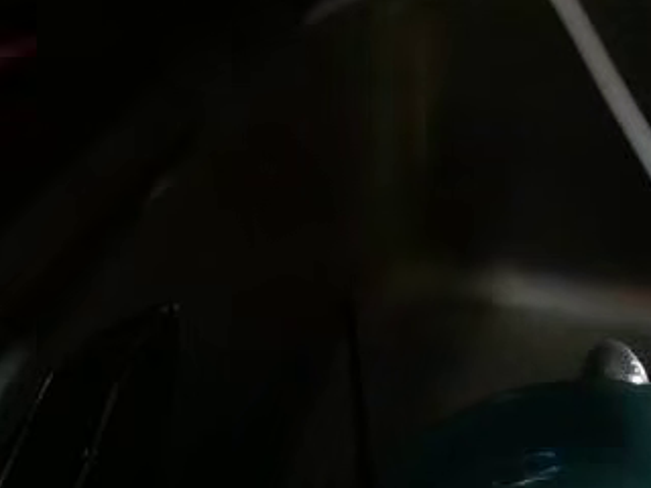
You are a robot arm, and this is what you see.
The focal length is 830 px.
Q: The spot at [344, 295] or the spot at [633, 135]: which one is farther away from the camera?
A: The spot at [344, 295].
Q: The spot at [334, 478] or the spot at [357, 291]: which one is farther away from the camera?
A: The spot at [357, 291].
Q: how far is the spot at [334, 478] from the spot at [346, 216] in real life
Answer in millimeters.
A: 119 millimetres.
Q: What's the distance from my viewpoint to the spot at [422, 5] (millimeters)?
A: 365 millimetres.
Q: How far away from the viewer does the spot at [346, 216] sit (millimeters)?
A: 390 millimetres.
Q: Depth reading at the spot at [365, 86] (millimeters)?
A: 368 millimetres.
